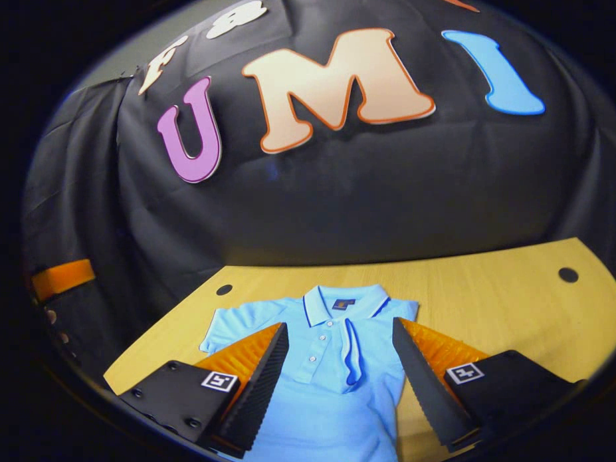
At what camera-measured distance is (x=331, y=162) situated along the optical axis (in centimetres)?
39.6

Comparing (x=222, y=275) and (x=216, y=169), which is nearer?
(x=216, y=169)

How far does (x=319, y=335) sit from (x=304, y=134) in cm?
42.2

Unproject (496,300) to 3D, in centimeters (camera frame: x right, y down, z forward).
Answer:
(31.9, 13.9, 23.6)

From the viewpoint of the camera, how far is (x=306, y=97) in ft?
1.121

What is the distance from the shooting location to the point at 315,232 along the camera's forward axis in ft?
1.632

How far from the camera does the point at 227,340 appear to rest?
1.144 ft

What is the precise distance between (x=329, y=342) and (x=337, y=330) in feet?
0.091

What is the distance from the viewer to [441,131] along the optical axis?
29.0 centimetres

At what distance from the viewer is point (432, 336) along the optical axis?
96 millimetres

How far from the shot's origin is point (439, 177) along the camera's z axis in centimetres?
33.4

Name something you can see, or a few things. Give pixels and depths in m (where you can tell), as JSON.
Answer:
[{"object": "wooden table", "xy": [512, 301], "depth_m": 0.213}, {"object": "light blue polo shirt", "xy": [338, 401]}]

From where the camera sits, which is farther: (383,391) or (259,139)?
(259,139)

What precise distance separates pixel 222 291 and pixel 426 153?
25.36 inches

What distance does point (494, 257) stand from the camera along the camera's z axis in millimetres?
334

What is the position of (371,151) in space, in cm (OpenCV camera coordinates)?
(11.4, -17.1, 35.9)

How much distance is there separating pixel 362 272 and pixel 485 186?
1.156 feet

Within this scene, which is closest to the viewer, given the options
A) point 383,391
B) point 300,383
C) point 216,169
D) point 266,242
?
point 383,391
